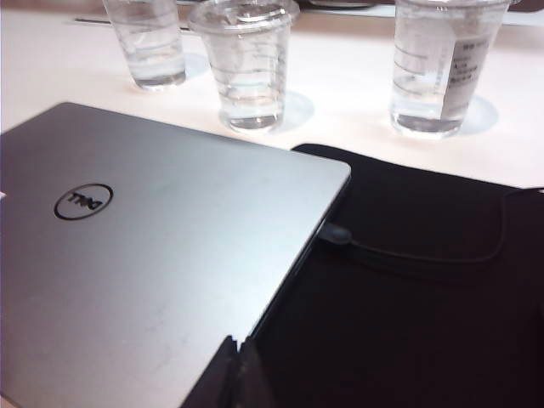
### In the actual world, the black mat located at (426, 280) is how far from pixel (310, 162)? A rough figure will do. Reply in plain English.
Around 12 centimetres.

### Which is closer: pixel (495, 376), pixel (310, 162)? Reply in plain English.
It looks like pixel (495, 376) is nearer.

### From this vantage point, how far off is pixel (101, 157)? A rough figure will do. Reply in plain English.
I'd estimate 31 centimetres.

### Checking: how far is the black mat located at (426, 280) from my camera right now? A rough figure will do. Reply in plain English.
Somewhere near 22 centimetres.

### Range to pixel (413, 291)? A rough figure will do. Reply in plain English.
Looks like 22 centimetres.

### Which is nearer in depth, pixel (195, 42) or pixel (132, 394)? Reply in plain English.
Pixel (132, 394), it seems.

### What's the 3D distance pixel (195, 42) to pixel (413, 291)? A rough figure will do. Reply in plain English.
Roughly 51 centimetres.

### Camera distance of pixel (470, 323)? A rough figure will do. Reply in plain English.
It's roughly 20 centimetres from the lens.

